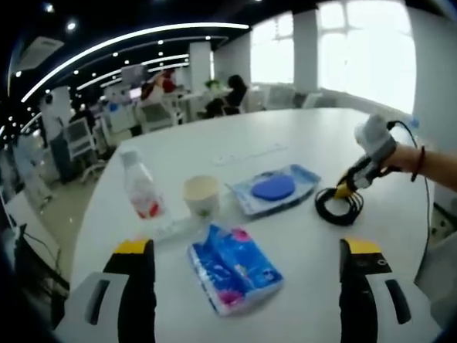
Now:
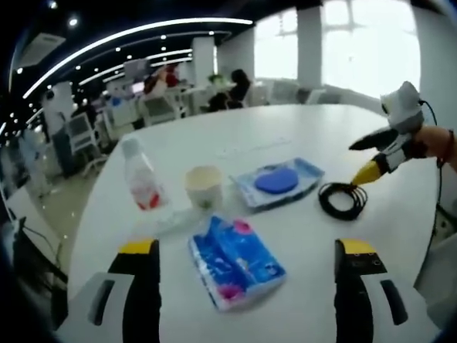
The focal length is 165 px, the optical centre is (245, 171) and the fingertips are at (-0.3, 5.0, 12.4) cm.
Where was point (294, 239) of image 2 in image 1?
[291, 245]
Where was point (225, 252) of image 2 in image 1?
[224, 259]
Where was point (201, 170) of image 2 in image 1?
[198, 180]
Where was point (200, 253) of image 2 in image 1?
[200, 261]
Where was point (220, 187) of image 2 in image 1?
[217, 196]
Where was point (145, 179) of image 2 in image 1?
[144, 189]
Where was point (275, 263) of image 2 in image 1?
[272, 269]
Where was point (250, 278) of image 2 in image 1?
[248, 283]
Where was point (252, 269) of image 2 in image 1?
[250, 275]
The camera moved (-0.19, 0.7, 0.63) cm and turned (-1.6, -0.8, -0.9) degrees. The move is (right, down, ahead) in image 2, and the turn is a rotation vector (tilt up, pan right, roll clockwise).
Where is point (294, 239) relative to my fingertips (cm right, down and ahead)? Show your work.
Same point in image 1: (291, 245)
Lens distortion: small
With the camera's turn undone = (291, 245) rotated by (1.6, 0.8, 0.9) degrees = (292, 241)
Disparity in x = 292 - 294 = -2 px, too small to triangulate
Depth ≈ 24.6 cm
Right of the camera ≈ 8.0 cm
Down from the camera ≈ 11.2 cm
Offset = (right, down, depth) - fingertips = (8.0, 11.2, 24.6) - (-0.3, 5.0, 12.4) = (8.3, 6.2, 12.2) cm
Would the fingertips close on that exact spot? no
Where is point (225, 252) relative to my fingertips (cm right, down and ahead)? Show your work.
Same point in image 1: (224, 259)
Lens distortion: too large to triangulate
Depth ≈ 19.8 cm
Right of the camera ≈ -2.7 cm
Down from the camera ≈ 10.7 cm
Offset = (right, down, depth) - fingertips = (-2.7, 10.7, 19.8) - (-0.3, 5.0, 12.4) = (-2.4, 5.7, 7.4) cm
Would the fingertips close on that exact spot? no
